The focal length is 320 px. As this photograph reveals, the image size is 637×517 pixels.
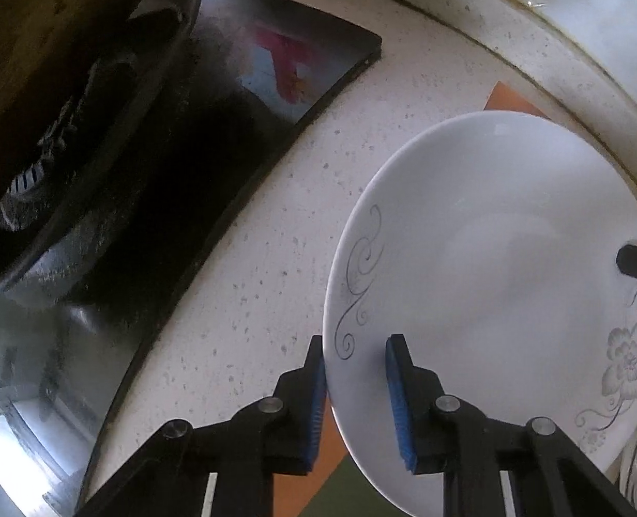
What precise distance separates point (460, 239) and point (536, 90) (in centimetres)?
14.5

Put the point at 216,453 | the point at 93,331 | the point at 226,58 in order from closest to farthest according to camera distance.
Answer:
1. the point at 216,453
2. the point at 93,331
3. the point at 226,58

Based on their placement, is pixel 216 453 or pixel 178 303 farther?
pixel 178 303

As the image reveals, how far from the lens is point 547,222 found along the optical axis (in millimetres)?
145

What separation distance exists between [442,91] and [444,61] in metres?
0.03

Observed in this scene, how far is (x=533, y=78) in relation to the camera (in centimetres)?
16.9

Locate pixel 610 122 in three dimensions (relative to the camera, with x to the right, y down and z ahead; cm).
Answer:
(22.1, -10.8, 14.9)

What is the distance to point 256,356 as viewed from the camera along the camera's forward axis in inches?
5.56

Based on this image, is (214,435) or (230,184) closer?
(214,435)

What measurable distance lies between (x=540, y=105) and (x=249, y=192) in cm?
20.2

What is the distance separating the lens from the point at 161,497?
0.05m

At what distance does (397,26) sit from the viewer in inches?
6.73

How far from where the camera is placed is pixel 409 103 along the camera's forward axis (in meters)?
0.16

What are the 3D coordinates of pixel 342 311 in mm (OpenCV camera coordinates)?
(8, 19, 113)

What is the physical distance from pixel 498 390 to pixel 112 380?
20.3 cm

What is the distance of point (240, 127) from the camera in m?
0.15

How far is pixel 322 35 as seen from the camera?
166 mm

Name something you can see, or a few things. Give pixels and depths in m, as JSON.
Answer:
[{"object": "black hob", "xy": [229, 126], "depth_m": 0.154}]
